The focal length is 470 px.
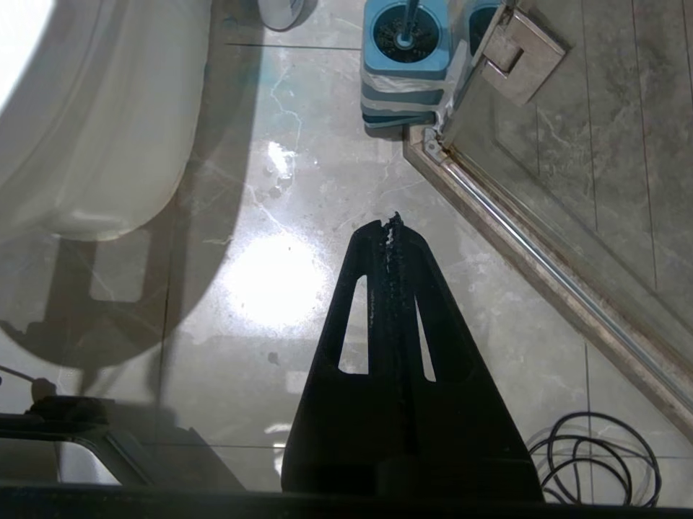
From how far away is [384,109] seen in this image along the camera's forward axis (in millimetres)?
618

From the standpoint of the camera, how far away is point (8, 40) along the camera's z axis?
25.3 centimetres

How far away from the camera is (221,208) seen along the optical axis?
0.66m

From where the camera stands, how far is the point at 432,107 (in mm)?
614

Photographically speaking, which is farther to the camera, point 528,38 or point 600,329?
point 600,329

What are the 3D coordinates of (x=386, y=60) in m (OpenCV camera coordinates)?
(0.046, -0.231, 0.540)

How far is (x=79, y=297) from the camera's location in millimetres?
634

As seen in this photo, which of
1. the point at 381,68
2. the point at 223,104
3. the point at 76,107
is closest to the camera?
the point at 76,107

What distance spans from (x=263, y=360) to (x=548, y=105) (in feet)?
1.46

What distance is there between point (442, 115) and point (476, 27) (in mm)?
158

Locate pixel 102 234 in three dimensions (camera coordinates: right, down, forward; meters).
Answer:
(-0.328, -0.034, 0.625)

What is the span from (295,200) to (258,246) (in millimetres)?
85

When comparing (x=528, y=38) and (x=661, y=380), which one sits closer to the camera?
(x=528, y=38)

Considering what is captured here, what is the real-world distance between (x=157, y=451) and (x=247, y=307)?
0.21 m

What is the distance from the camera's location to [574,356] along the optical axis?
625 mm

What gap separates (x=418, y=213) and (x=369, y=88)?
0.18m

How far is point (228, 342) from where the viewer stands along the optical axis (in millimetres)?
625

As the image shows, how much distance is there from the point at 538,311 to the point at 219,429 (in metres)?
0.45

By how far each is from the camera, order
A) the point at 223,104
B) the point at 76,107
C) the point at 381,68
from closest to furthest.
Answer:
the point at 76,107 → the point at 381,68 → the point at 223,104

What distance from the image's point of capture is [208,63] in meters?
0.71

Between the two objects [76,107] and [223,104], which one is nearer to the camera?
[76,107]

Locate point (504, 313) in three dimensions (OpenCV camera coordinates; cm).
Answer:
(21.3, 7.3, 63.6)

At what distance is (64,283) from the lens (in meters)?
0.64
